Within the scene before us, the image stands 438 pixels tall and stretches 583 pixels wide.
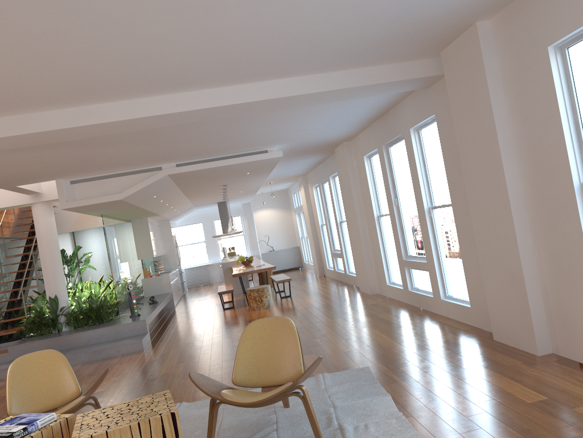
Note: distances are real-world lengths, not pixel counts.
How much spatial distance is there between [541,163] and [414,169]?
2.46 metres

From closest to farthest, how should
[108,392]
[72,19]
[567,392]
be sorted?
1. [72,19]
2. [567,392]
3. [108,392]

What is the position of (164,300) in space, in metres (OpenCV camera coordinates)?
(-2.67, 1.71, 10.59)

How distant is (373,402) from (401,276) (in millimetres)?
3882

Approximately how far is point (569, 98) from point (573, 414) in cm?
211

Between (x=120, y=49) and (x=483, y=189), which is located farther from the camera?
(x=483, y=189)

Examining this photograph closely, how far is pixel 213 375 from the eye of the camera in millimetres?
5364

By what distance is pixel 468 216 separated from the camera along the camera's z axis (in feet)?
16.9

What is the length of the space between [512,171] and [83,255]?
10.2 metres

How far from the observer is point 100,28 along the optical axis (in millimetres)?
3082

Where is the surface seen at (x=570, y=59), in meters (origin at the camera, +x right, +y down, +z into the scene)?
(1.96, -1.12, 3.55)

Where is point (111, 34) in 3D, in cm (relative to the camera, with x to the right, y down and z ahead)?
(-114, -117, 320)

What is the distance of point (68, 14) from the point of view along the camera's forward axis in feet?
9.33

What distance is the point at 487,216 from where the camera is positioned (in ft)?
14.9

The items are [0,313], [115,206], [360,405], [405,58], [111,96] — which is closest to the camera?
[360,405]

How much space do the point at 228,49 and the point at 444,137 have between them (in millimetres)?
2657

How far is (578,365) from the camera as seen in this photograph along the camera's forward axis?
3775 mm

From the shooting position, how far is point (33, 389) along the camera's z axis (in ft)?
13.6

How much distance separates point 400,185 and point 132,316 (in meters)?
5.01

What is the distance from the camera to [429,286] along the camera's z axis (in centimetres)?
668

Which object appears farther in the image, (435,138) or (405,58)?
(435,138)

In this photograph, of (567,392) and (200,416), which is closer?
(567,392)

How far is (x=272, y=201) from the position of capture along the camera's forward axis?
56.9 feet
